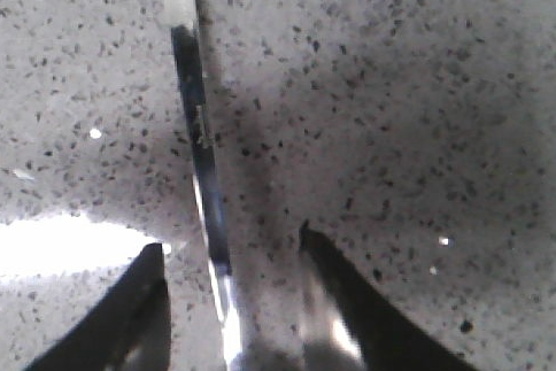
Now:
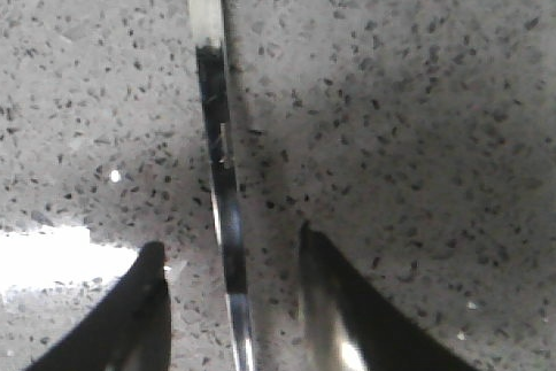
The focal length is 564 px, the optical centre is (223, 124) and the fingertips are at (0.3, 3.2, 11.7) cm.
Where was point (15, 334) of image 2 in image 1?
[3, 291]
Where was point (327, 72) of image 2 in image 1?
[296, 20]
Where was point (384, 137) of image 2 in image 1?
[353, 81]
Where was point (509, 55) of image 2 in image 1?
out of view
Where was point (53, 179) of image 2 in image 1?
[32, 137]
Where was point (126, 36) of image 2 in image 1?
out of view
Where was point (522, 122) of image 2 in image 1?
[484, 59]
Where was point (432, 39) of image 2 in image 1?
out of view
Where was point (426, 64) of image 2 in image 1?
[390, 7]
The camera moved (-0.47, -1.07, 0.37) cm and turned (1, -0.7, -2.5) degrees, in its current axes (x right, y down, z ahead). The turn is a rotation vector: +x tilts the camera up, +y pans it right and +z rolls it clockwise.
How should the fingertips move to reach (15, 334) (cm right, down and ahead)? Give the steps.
In image 1: (3, 291)
Lens distortion: small
Without the rotation = (3, 291) rotated by (-1, 0.7, 2.5) degrees = (3, 291)
Disparity in y = 291 − 334 = -43 px
Pixels from centre = 291 − 124 = 167 px
Depth = (focal length × move down − pixels from centre × move ahead) / disparity = (564 × (-1.07) − 167 × 0.37) / (-43) = (-603.48 − 61.79) / (-43) = -665.27 / (-43) = 15.5 cm
Right of the camera = (x − centre x) × depth / focal length = (15 − 223) × 15.5 / 564 = -5.7 cm
Down from the camera = (y − centre y) × depth / focal length = (334 − 124) × 15.5 / 564 = 5.8 cm
Offset = (right, down, depth) − fingertips = (-5.7, 5.8, 15.5) − (0.3, 3.2, 11.7) = (-6.0, 2.6, 3.8) cm
Between the fingers? no
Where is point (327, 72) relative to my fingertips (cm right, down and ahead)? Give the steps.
In image 1: (296, 20)
Lens distortion: small
Without the rotation = (296, 20) rotated by (-1, 0.7, 2.5) degrees = (307, 33)
Disparity in y = 33 − 72 = -39 px
Pixels from centre = 33 − 124 = -91 px
Depth = (focal length × move down − pixels from centre × move ahead) / disparity = (564 × (-1.07) − (-91) × 0.37) / (-39) = (-603.48 − (-33.67)) / (-39) = -569.81 / (-39) = 14.6 cm
Right of the camera = (x − centre x) × depth / focal length = (327 − 223) × 14.6 / 564 = 2.7 cm
Down from the camera = (y − centre y) × depth / focal length = (72 − 124) × 14.6 / 564 = -1.3 cm
Offset = (right, down, depth) − fingertips = (2.7, -1.3, 14.6) − (0.3, 3.2, 11.7) = (2.4, -4.5, 2.9) cm
Between the fingers? no
